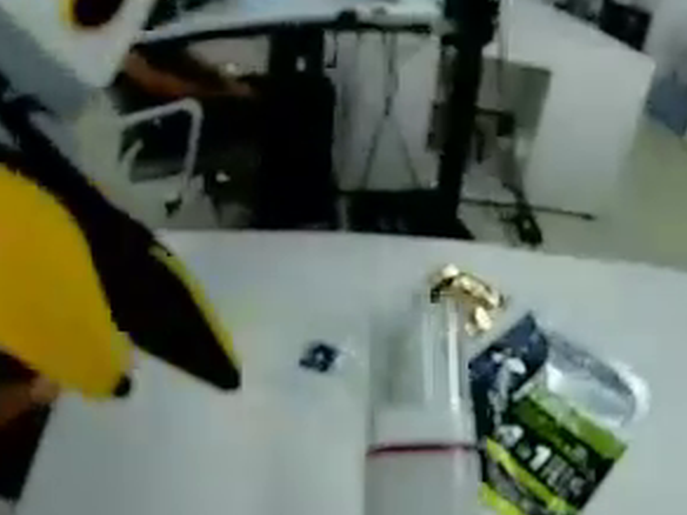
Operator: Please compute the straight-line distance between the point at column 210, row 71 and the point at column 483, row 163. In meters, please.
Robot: 1.211 m.
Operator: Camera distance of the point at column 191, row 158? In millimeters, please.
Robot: 1296 mm.
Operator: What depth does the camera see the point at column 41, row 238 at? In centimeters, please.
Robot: 9.0 cm.
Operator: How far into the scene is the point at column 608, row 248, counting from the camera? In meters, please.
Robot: 1.741 m.
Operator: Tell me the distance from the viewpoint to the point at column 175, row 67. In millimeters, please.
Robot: 1417 mm.
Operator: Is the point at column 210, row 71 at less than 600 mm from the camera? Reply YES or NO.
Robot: NO.
